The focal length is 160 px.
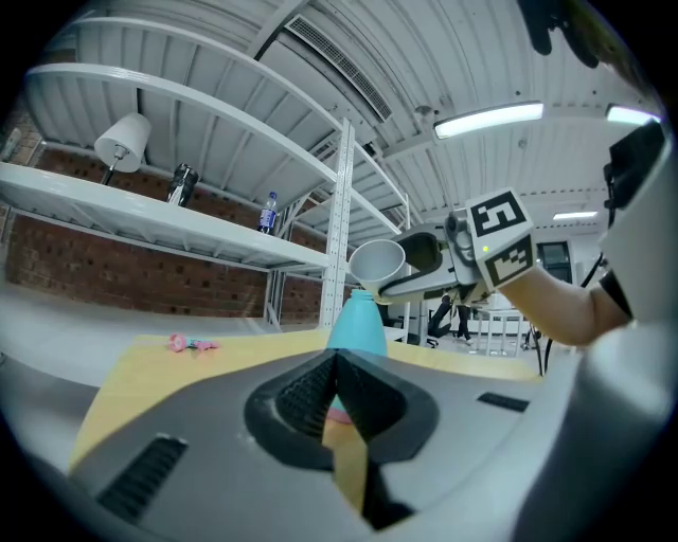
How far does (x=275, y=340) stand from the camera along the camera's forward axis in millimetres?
373

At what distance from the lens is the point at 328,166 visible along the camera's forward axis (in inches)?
34.15

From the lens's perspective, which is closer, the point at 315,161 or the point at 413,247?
the point at 413,247

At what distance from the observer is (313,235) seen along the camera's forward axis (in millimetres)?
1439

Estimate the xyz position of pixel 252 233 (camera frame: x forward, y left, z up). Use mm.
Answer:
(429, 248, 106)

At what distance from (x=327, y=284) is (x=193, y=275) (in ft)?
2.634

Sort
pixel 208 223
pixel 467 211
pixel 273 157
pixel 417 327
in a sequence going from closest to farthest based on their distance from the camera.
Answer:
pixel 467 211
pixel 208 223
pixel 273 157
pixel 417 327

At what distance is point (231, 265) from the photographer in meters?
0.876

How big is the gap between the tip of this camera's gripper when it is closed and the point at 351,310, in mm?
57

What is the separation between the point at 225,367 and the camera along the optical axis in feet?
0.633

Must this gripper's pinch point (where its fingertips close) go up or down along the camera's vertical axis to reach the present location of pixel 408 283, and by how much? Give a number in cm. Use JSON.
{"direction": "up", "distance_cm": 3.7}

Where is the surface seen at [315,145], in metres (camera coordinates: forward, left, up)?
(0.934, 0.155, 0.857)

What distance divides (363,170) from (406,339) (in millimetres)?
1478

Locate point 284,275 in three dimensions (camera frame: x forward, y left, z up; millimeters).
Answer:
(1113, 382, -44)

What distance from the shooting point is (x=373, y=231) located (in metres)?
1.304

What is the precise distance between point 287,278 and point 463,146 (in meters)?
2.720

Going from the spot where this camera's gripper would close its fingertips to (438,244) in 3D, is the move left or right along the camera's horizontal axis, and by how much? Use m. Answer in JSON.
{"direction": "right", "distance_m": 0.129}

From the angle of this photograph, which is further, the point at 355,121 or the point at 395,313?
the point at 395,313

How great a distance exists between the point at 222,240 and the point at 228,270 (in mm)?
646

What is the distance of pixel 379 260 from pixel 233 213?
109.9cm

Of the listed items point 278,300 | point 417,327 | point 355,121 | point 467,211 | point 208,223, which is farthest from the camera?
point 417,327

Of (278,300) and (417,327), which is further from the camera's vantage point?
(417,327)

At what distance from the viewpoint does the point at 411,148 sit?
1.591 m

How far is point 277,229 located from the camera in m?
1.095

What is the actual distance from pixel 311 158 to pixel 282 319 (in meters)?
1.091

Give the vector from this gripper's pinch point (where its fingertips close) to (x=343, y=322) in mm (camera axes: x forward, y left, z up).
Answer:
(53, 2, -2)

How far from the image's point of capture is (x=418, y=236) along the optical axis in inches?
8.49
